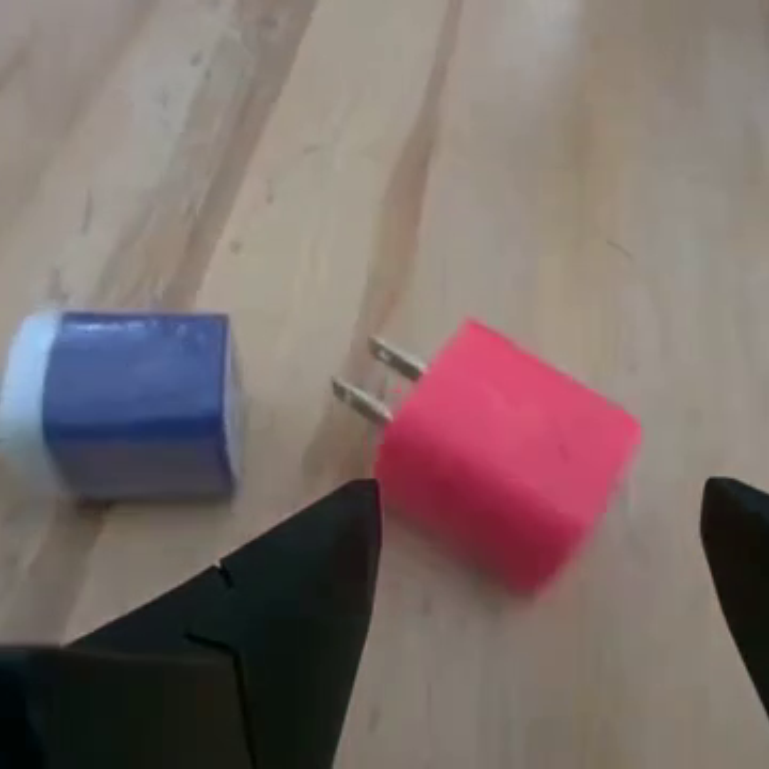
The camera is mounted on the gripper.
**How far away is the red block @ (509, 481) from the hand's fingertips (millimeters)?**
9 millimeters

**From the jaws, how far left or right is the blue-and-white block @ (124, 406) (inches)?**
left 2.7 inches

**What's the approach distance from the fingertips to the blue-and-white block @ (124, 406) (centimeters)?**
1.2 centimeters

